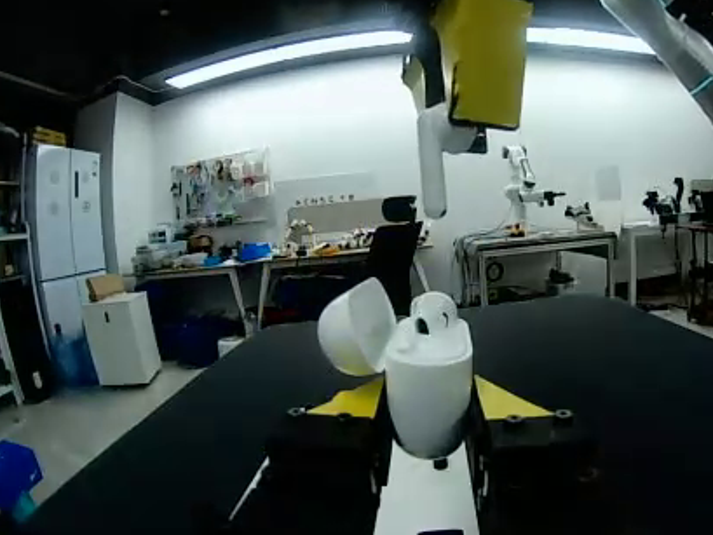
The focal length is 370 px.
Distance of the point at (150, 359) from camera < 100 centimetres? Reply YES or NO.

NO.

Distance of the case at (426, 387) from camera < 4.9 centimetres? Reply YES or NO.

NO.

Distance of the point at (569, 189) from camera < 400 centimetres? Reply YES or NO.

YES.

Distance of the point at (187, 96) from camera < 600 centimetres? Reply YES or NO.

YES.

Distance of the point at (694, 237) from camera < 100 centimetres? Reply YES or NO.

NO.

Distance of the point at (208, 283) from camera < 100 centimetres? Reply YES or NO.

NO.

